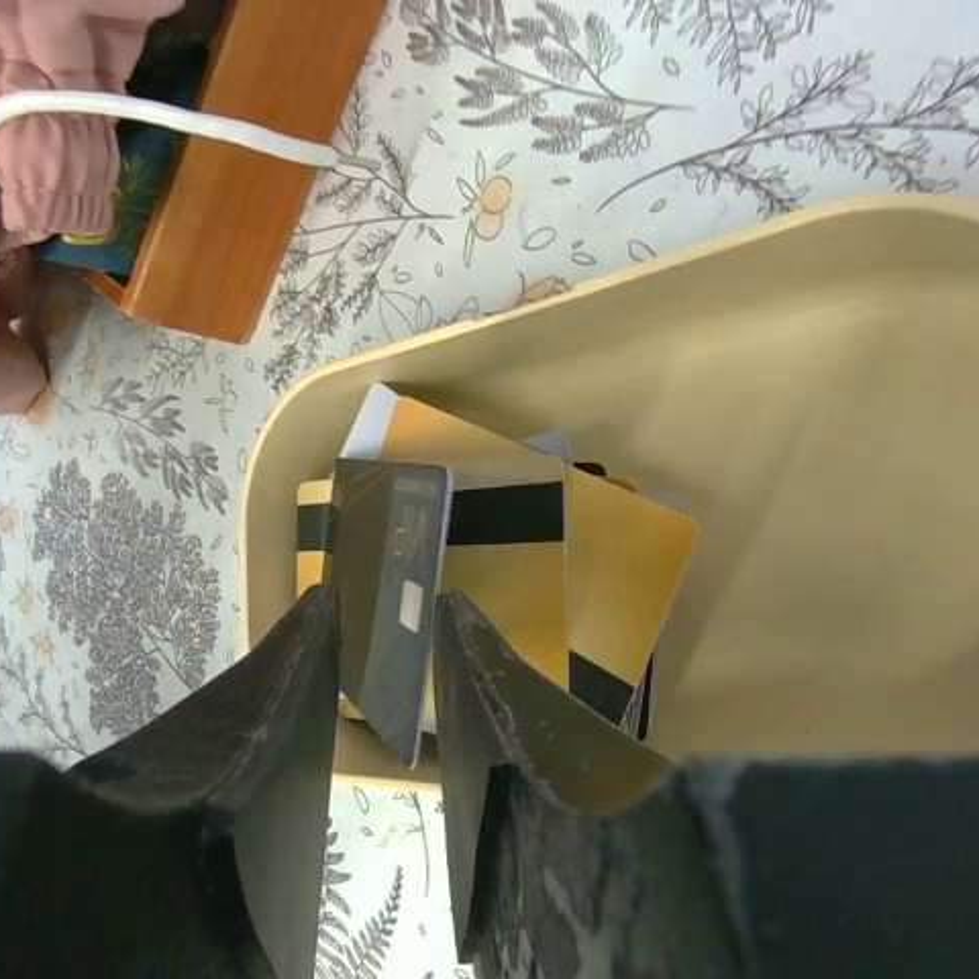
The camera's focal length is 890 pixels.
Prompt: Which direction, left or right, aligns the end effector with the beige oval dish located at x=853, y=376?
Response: right

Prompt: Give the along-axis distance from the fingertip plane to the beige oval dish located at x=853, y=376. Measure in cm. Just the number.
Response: 4.7

